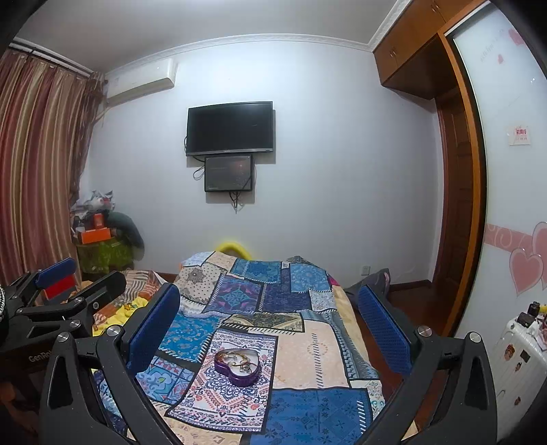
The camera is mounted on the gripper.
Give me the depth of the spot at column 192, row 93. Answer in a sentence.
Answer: From where the picture was taken, the spot at column 192, row 93 is about 1597 millimeters away.
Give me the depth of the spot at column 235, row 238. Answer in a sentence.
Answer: From where the picture was taken, the spot at column 235, row 238 is about 1802 millimeters away.
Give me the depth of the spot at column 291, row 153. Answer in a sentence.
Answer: From where the picture was taken, the spot at column 291, row 153 is about 1663 millimeters away.
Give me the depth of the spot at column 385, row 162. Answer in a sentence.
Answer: From where the picture was taken, the spot at column 385, row 162 is about 1630 millimeters away.
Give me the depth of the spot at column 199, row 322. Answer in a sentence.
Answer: From where the picture was taken, the spot at column 199, row 322 is about 605 millimeters away.
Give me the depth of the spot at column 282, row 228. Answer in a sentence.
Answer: From where the picture was taken, the spot at column 282, row 228 is about 1771 millimeters away.
